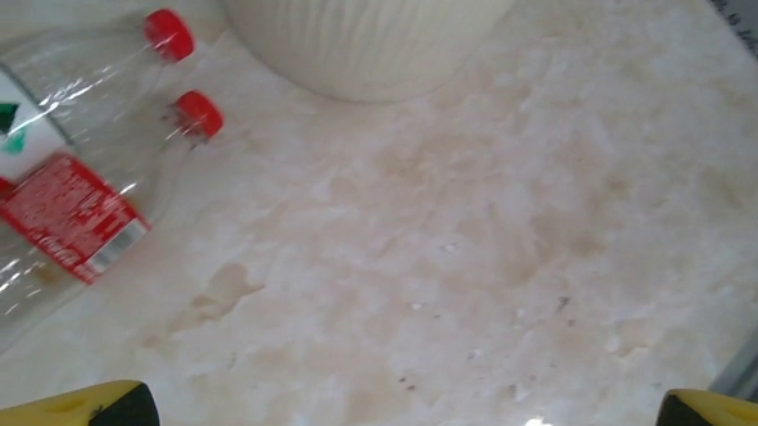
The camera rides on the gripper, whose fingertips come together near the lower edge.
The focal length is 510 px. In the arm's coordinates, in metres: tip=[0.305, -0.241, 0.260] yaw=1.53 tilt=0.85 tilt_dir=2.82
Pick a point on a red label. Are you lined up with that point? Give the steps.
Red label: at (76, 217)
Where the gripper would land if lowered vertically: (286, 409)
Offset right in the picture ≈ -0.120 m
Offset up in the picture ≈ 0.091 m
Picture right, in the arm's axes = (cos(yaw), sin(yaw)) = (cos(1.53), sin(1.53)) = (0.041, 0.999)
Picture up, in the arm's axes = (-sin(yaw), cos(yaw)) = (-0.999, 0.041)
Move = offset right × picture right + offset up × picture up = -0.120 × (0.041, 0.999) + 0.091 × (-0.999, 0.041) = (-0.096, -0.116) m
New position = tip + move = (0.305, -0.241) + (-0.096, -0.116) = (0.209, -0.357) m
Distance to move = √((-0.096)² + (-0.116)²) = 0.151 m
Lined up (within 0.02 m)? 0.151 ≥ 0.02, so no
